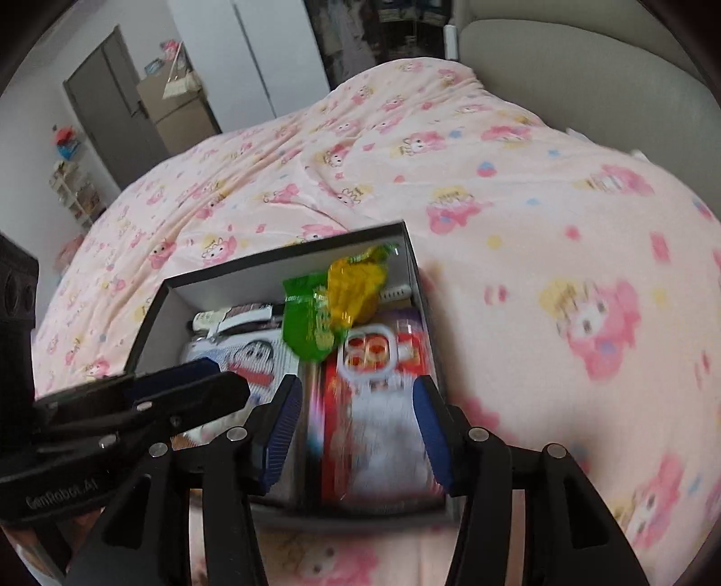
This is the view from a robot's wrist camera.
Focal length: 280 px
- How far is the pink cartoon-print blanket @ (541, 226) from where the picture was taken? (in centimeters) No need to be exact. Number only.
= 23
- Distance of the black box @ (161, 326) relative to the cartoon-print pouch @ (253, 356)? (in centimeters) No need to be exact. Number only.
= 13
- Guess how far the surface at (138, 206) is from the lens. (in centimeters) No need to be exact. Number only.
= 73
- Need depth of the surface at (295, 180) from the camera. (in centimeters) No need to be exact. Number only.
= 51
- So how far away from us is the black box @ (161, 326) in this picture? (in centimeters) No need to be exact. Number only.
= 27
- So how much further back is the surface at (344, 206) than the cartoon-print pouch @ (253, 356), then? (in centimeters) No need to be exact. Number only.
= 12
